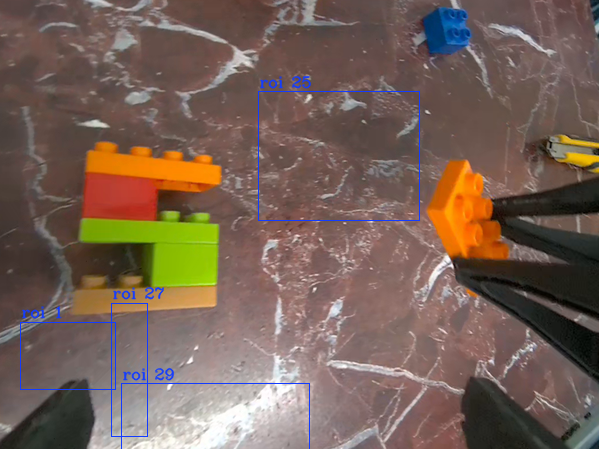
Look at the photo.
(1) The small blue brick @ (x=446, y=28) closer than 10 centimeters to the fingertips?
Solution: No
